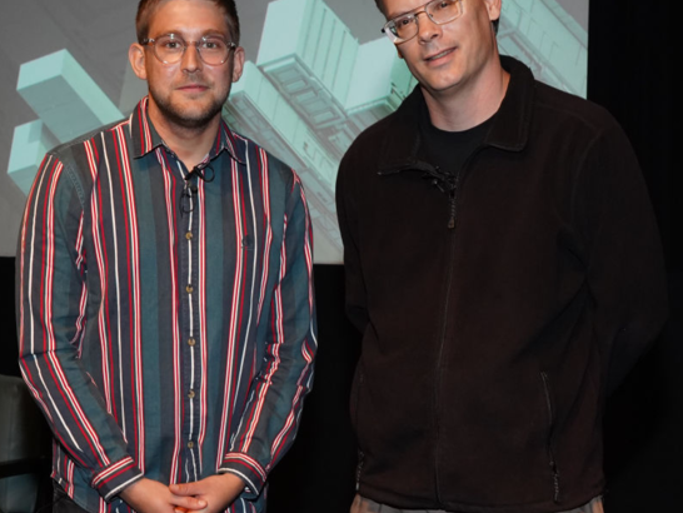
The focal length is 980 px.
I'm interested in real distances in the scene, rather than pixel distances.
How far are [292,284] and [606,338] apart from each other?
67 cm

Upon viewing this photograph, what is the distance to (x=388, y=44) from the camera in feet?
13.2

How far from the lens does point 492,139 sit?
1.83 meters

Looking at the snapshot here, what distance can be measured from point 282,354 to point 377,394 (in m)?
0.31

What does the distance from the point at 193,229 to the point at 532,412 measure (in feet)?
2.52

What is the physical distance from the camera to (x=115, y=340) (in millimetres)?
1937

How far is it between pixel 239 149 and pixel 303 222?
21 centimetres

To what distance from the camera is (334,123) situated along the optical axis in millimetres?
4162

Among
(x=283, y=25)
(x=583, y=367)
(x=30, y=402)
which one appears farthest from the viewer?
(x=283, y=25)

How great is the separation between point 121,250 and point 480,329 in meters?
0.72

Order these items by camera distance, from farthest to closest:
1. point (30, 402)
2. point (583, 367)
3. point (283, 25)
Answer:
point (283, 25), point (30, 402), point (583, 367)

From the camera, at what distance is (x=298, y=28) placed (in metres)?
4.19

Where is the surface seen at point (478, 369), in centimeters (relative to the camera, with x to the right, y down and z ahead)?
(24, 20, 175)

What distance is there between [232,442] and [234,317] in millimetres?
256

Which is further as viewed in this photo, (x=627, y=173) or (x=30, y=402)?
(x=30, y=402)

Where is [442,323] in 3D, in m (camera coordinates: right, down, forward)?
(0.18, 0.12, 1.80)

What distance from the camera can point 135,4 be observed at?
4.43 metres

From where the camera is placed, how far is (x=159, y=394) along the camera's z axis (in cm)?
194

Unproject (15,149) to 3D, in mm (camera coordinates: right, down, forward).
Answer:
(-1540, -505, 4630)

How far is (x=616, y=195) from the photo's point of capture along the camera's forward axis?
1830 millimetres

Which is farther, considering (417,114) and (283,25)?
(283,25)

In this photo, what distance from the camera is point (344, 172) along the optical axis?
2.11m

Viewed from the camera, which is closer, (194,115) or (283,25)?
(194,115)
